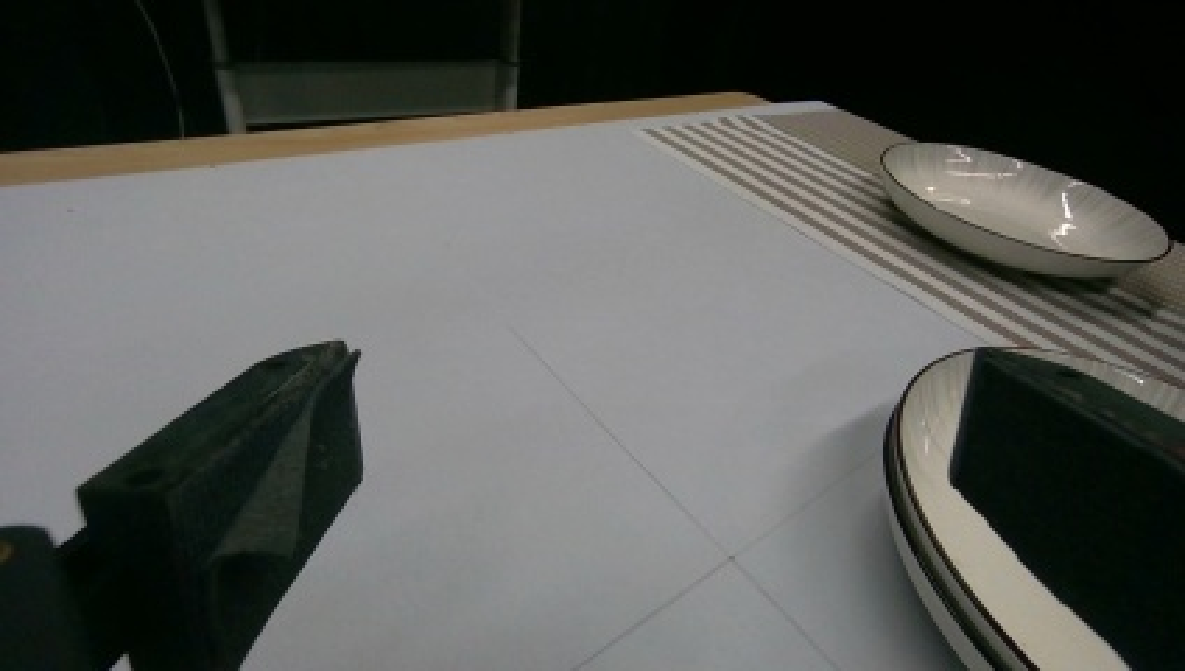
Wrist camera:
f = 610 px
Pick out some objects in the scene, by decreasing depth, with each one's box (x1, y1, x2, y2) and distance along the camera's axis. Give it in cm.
striped placemat: [640, 109, 1185, 386]; 48.4 cm
white bowl: [880, 143, 1171, 277]; 45.9 cm
white bowl: [883, 347, 1185, 671]; 18.2 cm

